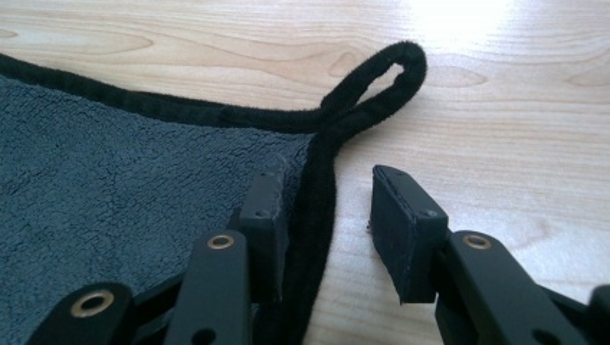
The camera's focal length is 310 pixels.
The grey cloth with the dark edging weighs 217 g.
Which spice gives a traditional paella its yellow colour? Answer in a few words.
Saffron
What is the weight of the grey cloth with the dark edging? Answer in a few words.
217 g
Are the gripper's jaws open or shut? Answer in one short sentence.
The gripper's jaws are open.
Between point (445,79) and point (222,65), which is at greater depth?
point (222,65)
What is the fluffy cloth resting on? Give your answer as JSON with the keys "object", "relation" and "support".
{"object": "fluffy cloth", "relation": "on", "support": "wood-grain surface"}
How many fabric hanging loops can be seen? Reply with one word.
One
